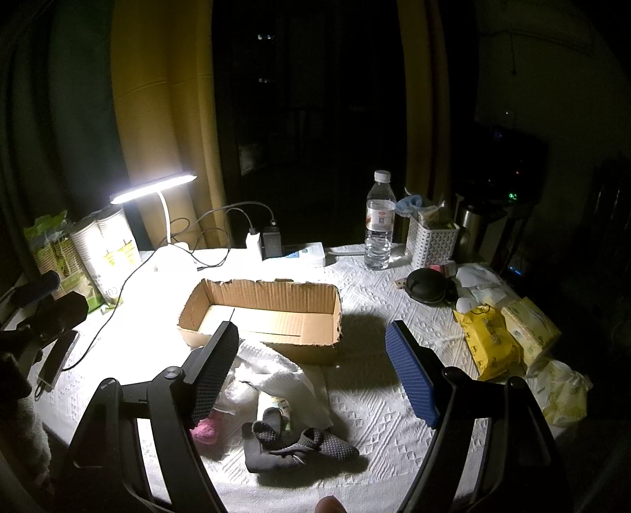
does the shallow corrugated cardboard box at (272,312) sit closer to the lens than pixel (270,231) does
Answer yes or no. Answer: Yes.
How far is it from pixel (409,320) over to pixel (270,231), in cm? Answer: Approx. 35.2 cm.
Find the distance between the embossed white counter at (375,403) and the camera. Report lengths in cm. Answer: Approx. 29.9 cm.
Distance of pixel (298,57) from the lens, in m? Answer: Approx. 0.635 m.
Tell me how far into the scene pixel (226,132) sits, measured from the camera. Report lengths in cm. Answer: Approx. 63.6 cm.
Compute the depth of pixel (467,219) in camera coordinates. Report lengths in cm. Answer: Approx. 50.1 cm.
